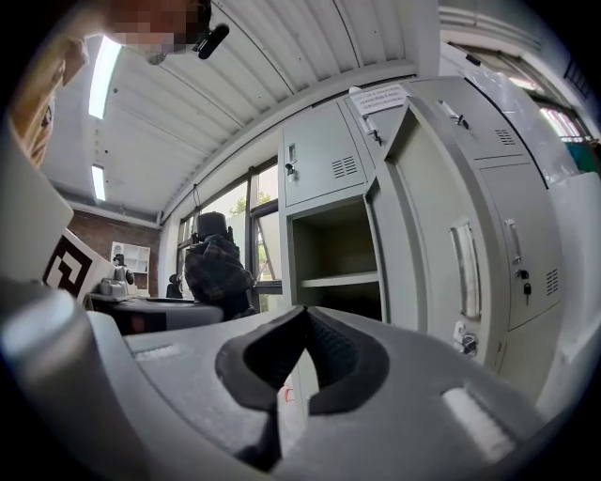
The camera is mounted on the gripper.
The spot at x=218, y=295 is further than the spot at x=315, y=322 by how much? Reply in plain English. Approximately 3.1 centimetres.
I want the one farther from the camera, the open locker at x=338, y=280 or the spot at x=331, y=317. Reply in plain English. I think the open locker at x=338, y=280.
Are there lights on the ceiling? Yes, there are bright tube-shaped lights on the ceiling.
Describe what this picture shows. A wide-angle view past a gripper's jaws shows a bank of pale metal lockers with a door open, a chair with dark plaid fabric on it by the windows, and part of a person at the upper left.
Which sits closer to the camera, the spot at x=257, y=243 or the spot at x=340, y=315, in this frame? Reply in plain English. The spot at x=340, y=315, it seems.
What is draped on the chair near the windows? A dark plaid garment or cloth is draped on the chair.
